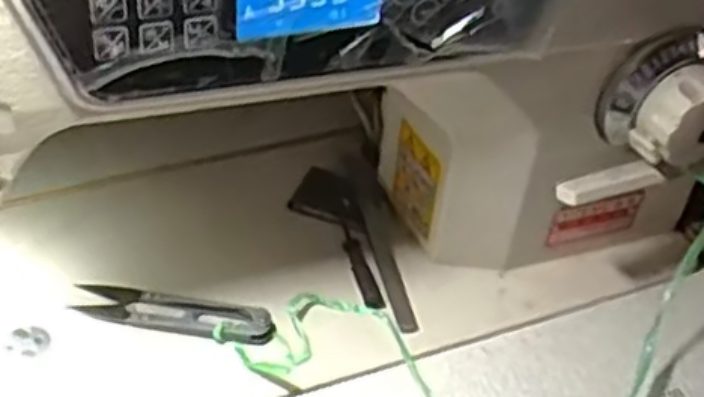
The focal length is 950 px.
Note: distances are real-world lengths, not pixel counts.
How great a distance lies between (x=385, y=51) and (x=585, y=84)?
0.407 ft

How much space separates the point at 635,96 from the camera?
43.1cm

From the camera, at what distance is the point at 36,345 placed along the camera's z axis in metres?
0.44

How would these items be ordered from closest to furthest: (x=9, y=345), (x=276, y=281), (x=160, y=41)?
(x=160, y=41) → (x=9, y=345) → (x=276, y=281)

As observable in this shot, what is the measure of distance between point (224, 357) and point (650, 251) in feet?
0.76

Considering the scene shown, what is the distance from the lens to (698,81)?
421 mm

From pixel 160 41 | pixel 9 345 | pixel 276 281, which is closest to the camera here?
pixel 160 41

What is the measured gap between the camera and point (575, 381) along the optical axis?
441mm

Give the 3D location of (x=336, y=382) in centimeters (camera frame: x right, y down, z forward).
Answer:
(-0.7, 8.6, 43.6)

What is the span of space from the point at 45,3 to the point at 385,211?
0.826 ft

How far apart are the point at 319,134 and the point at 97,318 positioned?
176 mm

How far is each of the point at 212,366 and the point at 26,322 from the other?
0.306 feet

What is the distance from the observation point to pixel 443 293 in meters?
0.48

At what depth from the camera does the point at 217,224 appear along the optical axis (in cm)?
51.4

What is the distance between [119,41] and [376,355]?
19.9cm

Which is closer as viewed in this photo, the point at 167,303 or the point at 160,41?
the point at 160,41

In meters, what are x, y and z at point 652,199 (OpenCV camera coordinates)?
(0.163, 0.001, 0.523)

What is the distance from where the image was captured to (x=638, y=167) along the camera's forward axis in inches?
17.67

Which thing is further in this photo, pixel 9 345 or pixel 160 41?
pixel 9 345

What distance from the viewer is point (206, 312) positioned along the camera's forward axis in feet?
1.49

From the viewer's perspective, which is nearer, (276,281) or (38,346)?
(38,346)

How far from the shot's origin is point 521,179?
45.8cm

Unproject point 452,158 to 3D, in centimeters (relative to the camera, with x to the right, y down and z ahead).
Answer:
(4.8, -1.9, 45.6)
